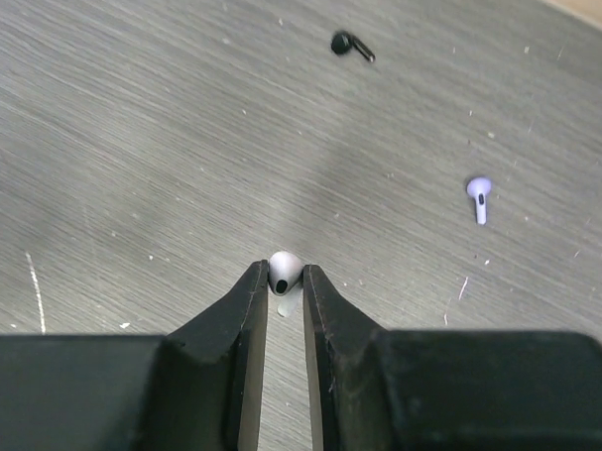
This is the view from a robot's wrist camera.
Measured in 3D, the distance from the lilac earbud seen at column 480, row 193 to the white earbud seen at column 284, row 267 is 7.4 in.
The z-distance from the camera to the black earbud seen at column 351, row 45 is 10.9 in.
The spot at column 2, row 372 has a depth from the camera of 1.2 in.
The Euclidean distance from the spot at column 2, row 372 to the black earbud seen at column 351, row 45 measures 11.3 in.
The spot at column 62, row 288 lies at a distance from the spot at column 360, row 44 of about 11.5 in.
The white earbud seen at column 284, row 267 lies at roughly 5.4 in from the camera.
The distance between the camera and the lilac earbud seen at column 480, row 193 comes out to 10.6 in.
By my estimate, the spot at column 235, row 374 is 2.4 in from the camera.
